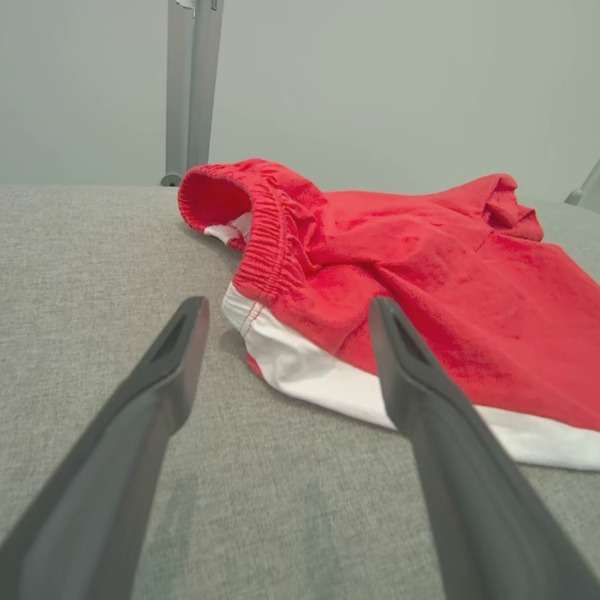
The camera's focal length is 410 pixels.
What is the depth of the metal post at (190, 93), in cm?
60.6
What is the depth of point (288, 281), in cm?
17.8
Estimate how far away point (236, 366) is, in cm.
18.8
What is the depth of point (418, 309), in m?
0.204
